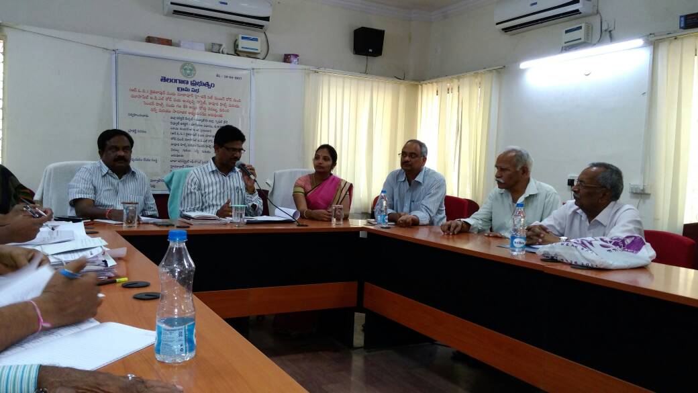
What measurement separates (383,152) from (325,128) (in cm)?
79

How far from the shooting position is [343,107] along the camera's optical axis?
17.9 feet

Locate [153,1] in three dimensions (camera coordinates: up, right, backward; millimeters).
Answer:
(1771, -1780, -4555)

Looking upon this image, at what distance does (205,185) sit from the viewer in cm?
336

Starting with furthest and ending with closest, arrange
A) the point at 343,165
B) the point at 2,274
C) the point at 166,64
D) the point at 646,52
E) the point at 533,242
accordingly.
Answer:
the point at 343,165
the point at 166,64
the point at 646,52
the point at 533,242
the point at 2,274

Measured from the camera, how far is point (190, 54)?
4.61 metres

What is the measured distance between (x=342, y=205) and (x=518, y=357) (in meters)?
1.81

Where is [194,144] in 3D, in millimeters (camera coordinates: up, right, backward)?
(489, -1438, -4672)

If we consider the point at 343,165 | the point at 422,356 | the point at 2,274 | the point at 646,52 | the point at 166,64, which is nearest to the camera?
the point at 2,274

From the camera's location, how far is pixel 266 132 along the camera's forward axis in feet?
16.7

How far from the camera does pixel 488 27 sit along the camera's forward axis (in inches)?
202

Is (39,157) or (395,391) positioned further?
(39,157)

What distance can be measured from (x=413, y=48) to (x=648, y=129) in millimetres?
2924

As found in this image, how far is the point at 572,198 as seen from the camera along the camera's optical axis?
4.21 meters

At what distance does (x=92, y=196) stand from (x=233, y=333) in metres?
2.46

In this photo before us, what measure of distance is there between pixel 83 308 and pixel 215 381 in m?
0.35

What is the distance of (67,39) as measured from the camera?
4141 mm

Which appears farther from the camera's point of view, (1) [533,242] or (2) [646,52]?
(2) [646,52]

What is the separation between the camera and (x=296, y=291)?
2.95 meters

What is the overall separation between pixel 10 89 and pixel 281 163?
2.38 metres

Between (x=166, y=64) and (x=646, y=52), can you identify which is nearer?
(x=646, y=52)

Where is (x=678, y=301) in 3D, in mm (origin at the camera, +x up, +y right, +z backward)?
(-316, 995, -1510)

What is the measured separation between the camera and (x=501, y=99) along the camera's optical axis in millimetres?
4961
